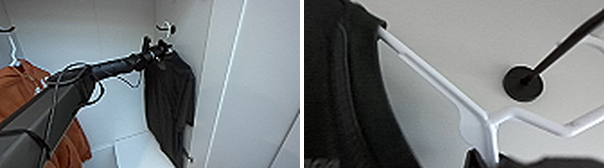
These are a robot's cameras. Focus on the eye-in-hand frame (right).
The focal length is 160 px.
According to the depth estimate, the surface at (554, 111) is 0.18 m from the camera.
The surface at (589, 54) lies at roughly 0.19 m from the camera.
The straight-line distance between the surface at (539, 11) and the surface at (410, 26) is 0.17 m.
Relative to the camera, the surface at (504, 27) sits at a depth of 0.20 m.
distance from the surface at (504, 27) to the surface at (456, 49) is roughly 0.07 m
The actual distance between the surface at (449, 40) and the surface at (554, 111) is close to 0.15 m.
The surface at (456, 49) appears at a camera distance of 0.19 m.
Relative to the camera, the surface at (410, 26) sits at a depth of 0.20 m.
